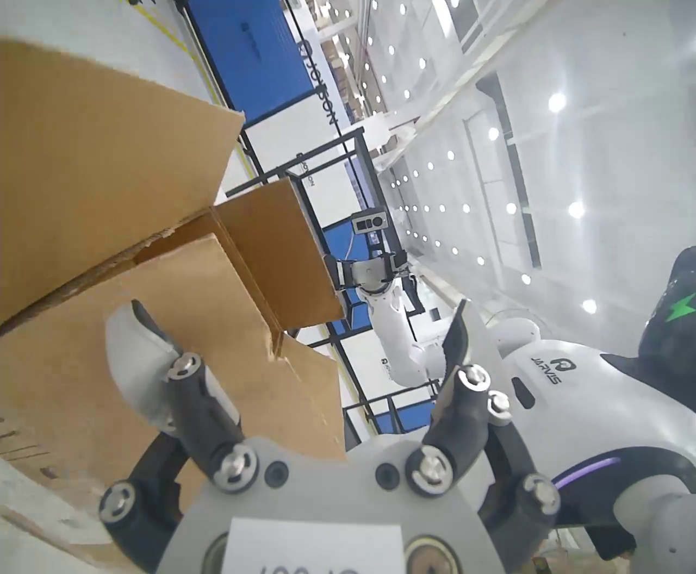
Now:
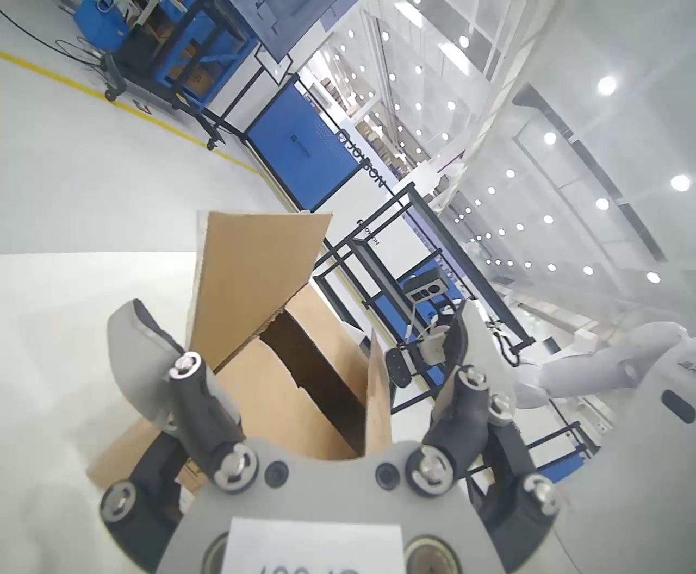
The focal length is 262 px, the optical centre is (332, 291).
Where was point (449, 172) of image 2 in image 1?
[400, 134]
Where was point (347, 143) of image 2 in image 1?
[307, 60]
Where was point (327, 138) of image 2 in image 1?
[286, 45]
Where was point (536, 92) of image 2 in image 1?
[499, 84]
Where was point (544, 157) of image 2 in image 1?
[481, 150]
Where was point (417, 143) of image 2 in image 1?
[379, 90]
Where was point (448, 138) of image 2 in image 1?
[409, 97]
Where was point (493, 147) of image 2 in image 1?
[445, 123]
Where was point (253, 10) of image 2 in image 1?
out of view
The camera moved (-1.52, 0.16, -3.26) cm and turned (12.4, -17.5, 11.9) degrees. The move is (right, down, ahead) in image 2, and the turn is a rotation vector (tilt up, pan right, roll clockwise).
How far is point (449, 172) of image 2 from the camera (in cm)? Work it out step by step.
Same point in image 1: (400, 134)
Lens distortion: small
Without the rotation = (400, 134) rotated by (-12.4, 17.5, -11.9) degrees = (452, 172)
Shift in x = 452 - 449 = 3 px, too small to triangulate
Depth: about 504.5 cm
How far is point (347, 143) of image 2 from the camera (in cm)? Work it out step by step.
Same point in image 1: (307, 60)
Lens distortion: too large to triangulate
Depth: about 320.1 cm
